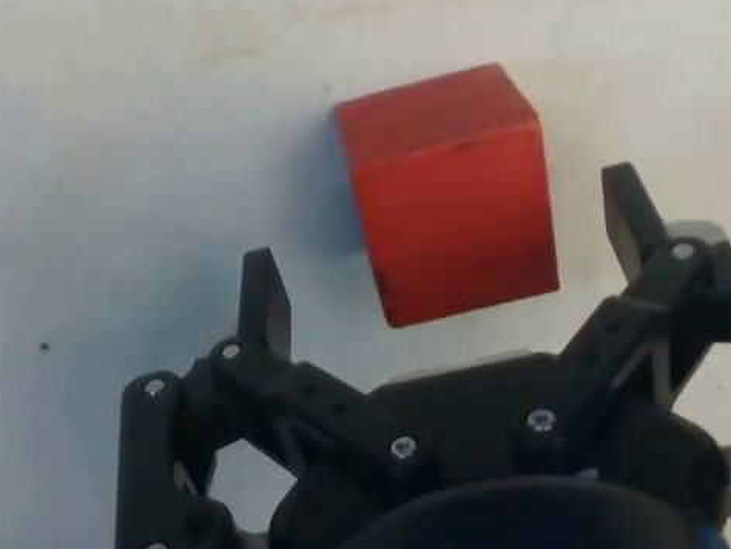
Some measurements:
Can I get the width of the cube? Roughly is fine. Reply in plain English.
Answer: In reality, the cube is 0.05 metres wide.
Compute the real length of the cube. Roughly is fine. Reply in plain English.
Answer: End to end, the cube spans about 0.07 metres.
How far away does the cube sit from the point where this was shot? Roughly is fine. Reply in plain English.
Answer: Looking through the camera, the cube is about 0.23 metres away.
